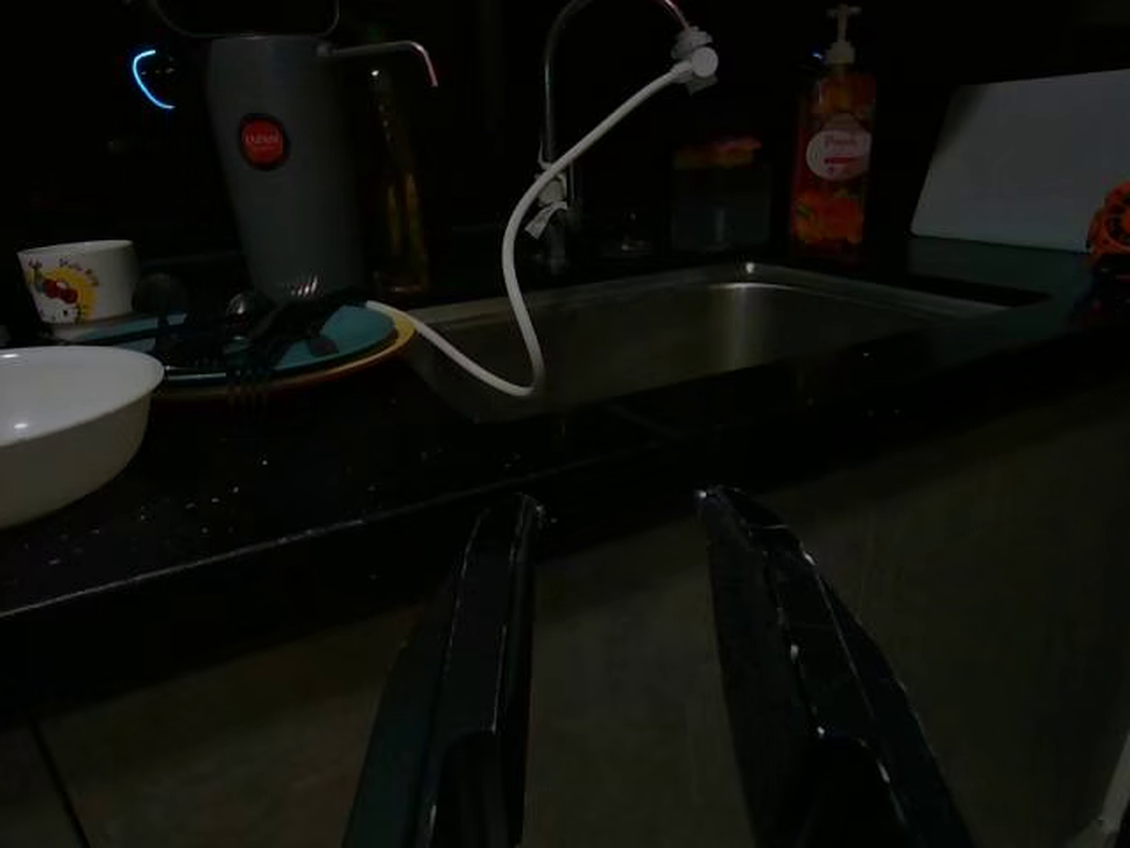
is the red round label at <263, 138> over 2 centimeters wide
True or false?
true
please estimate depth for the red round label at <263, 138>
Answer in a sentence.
The distance between the lens and the red round label at <263, 138> is 24.3 inches.
